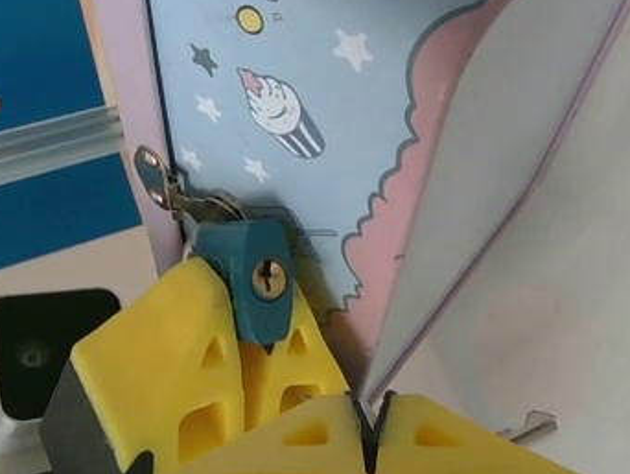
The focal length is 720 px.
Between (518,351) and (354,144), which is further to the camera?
(518,351)

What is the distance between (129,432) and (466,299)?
0.267m

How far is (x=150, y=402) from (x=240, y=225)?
0.038 m

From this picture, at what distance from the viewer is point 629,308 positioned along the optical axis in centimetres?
25.2

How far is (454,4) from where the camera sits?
0.316 feet

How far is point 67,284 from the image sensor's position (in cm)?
78.7

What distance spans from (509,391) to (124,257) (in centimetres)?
53.7

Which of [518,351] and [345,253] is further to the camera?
[518,351]

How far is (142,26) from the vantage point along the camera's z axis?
0.448ft

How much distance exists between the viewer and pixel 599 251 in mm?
257

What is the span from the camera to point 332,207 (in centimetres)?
13.5

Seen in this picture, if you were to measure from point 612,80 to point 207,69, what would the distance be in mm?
144

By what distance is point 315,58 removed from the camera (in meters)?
0.113

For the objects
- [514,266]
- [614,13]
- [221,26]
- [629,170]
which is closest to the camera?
[221,26]

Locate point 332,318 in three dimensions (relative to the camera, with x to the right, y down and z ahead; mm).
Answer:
(4, 18, 162)

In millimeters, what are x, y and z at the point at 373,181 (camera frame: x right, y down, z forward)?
(10, -9, 122)

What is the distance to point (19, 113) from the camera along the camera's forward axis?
78.7 centimetres

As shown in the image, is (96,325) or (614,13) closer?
(614,13)

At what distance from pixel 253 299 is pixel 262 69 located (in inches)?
1.88

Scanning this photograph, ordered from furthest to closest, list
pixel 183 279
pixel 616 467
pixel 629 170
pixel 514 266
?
1. pixel 514 266
2. pixel 616 467
3. pixel 629 170
4. pixel 183 279

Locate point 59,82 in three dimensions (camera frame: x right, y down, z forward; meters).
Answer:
(-0.268, -0.164, 0.766)

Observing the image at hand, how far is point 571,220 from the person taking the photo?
0.267m
